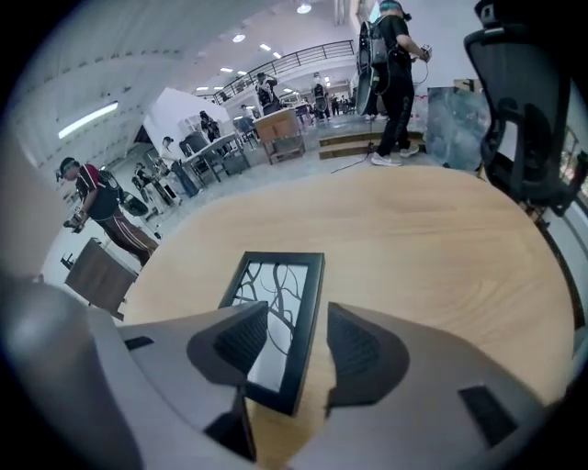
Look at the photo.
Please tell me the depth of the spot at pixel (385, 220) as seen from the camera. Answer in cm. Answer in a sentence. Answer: From where the picture was taken, the spot at pixel (385, 220) is about 16.7 cm away.
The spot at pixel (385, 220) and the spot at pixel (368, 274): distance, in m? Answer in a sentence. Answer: A string stretched from the spot at pixel (385, 220) to the spot at pixel (368, 274) would measure 0.082 m.
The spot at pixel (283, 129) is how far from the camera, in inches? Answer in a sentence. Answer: Looking through the camera, the spot at pixel (283, 129) is about 64.3 in away.
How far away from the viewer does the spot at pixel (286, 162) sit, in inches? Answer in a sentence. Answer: The camera is separated from the spot at pixel (286, 162) by 76.9 in.
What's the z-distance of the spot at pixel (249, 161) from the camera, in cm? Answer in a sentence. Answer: The z-distance from the camera to the spot at pixel (249, 161) is 234.9 cm.
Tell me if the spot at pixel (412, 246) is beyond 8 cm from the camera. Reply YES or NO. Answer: YES
